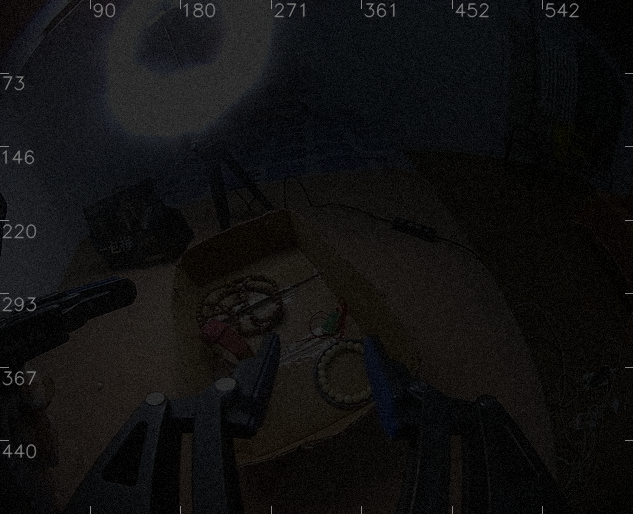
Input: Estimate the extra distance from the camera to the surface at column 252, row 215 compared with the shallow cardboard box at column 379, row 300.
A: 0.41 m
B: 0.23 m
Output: B
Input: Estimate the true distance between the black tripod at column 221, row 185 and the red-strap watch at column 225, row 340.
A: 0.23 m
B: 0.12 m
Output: A
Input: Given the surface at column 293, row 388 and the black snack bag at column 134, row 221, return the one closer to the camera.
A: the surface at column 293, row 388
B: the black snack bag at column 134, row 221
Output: A
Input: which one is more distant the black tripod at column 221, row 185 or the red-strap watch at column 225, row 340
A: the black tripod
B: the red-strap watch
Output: A
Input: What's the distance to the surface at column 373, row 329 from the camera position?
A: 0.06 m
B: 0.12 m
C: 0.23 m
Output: C
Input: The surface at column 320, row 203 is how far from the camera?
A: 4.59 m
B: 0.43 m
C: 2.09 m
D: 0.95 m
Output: B
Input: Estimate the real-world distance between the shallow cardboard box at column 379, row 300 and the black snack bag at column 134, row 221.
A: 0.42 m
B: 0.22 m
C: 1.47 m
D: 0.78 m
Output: A
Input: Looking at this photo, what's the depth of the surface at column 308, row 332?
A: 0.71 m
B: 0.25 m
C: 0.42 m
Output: B
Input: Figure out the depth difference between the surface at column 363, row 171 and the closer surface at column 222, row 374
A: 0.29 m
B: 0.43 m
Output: A
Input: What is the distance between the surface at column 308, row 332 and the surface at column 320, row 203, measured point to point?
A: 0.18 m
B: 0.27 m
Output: B
